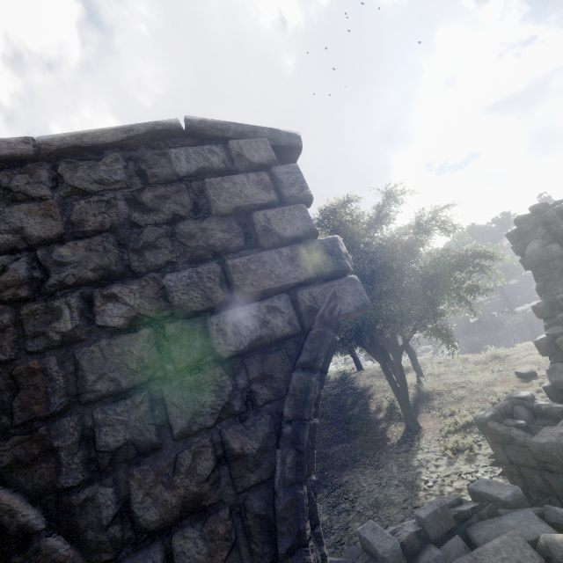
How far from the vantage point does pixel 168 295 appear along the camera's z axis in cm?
211

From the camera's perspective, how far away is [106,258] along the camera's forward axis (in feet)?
7.14

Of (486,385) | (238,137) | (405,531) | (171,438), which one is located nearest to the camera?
(171,438)

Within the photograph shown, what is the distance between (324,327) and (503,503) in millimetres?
5480

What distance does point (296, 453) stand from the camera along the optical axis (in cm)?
188

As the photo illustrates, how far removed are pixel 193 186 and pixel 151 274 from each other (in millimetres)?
933

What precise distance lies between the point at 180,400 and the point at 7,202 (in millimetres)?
2055

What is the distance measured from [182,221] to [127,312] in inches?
34.7

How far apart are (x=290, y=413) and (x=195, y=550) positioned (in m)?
0.90

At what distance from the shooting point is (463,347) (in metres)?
46.4

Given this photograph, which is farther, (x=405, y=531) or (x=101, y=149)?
(x=405, y=531)

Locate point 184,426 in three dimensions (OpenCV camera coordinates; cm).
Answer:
(-64, 95, 184)

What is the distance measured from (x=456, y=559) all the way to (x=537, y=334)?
4616 centimetres

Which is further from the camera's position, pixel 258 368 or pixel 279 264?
pixel 279 264

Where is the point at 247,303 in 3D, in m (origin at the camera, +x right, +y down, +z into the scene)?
(-0.27, 0.18, 2.24)

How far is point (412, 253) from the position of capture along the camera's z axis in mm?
9398

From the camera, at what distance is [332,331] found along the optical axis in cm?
230

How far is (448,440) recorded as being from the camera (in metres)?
9.63

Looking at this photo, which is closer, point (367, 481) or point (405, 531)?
point (405, 531)

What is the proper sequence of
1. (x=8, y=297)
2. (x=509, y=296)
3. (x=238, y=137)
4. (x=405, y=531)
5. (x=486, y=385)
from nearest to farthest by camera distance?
(x=8, y=297), (x=238, y=137), (x=405, y=531), (x=486, y=385), (x=509, y=296)

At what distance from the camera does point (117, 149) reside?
2590mm

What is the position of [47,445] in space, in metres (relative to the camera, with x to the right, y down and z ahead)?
(-1.39, 0.97, 1.67)

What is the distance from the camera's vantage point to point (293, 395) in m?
1.97
